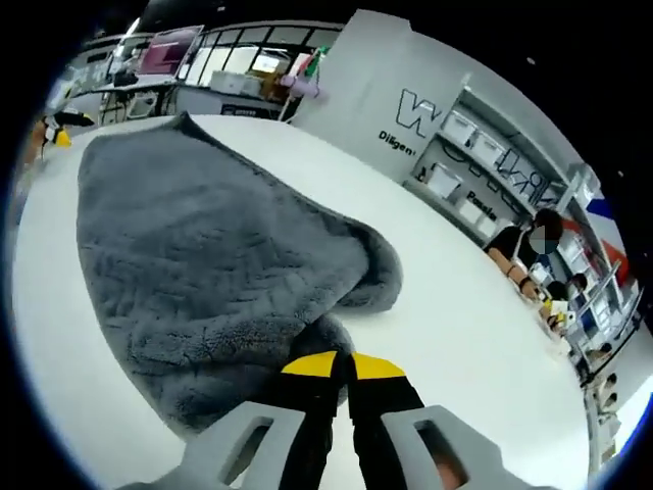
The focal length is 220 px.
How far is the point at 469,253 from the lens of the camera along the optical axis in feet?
2.177

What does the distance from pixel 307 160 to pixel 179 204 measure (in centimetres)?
42.9

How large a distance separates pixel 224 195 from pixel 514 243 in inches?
54.42

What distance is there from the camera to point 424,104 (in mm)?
1945

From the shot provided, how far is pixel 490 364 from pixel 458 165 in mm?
2508

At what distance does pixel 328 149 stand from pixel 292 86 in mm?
1610

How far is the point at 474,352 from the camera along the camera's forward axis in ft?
0.847

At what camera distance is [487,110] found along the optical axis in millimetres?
1387

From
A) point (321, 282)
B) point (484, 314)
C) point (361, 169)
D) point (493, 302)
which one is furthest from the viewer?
point (361, 169)

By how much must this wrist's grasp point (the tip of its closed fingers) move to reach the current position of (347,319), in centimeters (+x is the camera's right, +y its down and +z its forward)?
(-0.2, 0.9, 8.4)

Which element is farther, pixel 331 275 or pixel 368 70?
pixel 368 70

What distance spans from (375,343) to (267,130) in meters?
0.821

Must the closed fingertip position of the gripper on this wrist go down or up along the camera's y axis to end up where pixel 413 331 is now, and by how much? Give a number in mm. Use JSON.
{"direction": "down", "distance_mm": 37}

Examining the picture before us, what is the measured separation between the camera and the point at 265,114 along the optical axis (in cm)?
213.5

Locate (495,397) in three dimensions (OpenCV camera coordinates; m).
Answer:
(0.228, 0.207, 0.198)

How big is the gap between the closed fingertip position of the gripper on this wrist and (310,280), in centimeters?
7.9

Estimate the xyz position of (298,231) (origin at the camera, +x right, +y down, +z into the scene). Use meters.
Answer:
(-0.047, -0.028, 0.249)

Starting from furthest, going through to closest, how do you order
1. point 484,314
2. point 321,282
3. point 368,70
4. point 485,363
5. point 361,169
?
point 368,70 > point 361,169 > point 484,314 > point 485,363 > point 321,282

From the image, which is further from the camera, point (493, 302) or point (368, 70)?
point (368, 70)

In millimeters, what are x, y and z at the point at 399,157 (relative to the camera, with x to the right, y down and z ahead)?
(735, -1172, 2347)

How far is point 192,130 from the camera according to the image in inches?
13.92

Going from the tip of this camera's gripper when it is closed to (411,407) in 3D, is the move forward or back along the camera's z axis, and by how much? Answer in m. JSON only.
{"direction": "back", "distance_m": 0.068}

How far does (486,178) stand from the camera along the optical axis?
2007mm

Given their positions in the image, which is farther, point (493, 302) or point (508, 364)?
point (493, 302)

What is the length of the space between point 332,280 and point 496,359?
0.329m

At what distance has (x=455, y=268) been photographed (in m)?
0.467

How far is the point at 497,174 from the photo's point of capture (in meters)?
1.469
